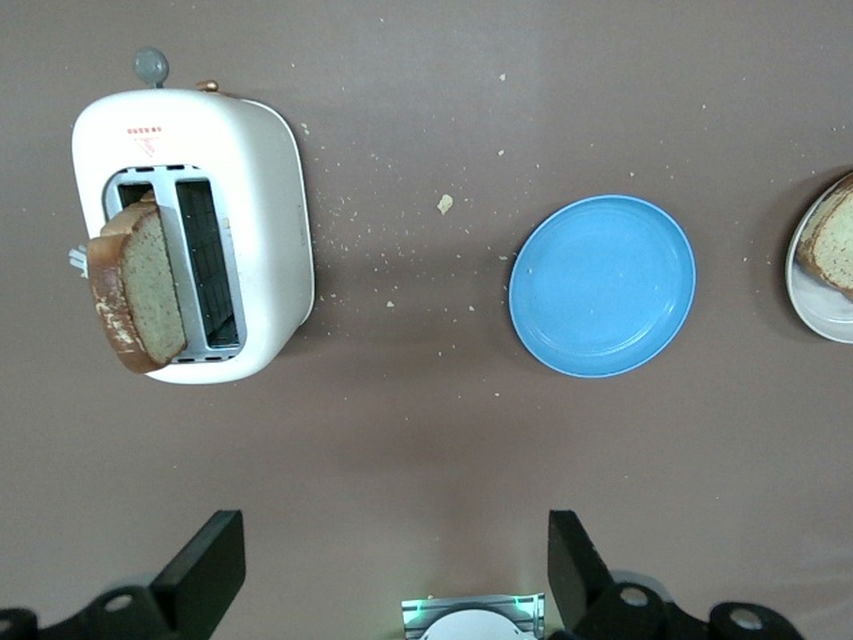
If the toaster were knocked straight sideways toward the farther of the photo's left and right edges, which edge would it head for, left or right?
right
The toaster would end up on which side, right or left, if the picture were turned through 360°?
left
